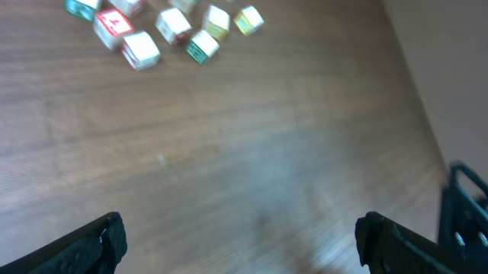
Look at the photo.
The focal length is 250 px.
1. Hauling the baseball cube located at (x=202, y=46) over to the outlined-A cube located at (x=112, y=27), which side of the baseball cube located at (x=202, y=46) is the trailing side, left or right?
right
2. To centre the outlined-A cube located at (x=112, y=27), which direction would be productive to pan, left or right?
left
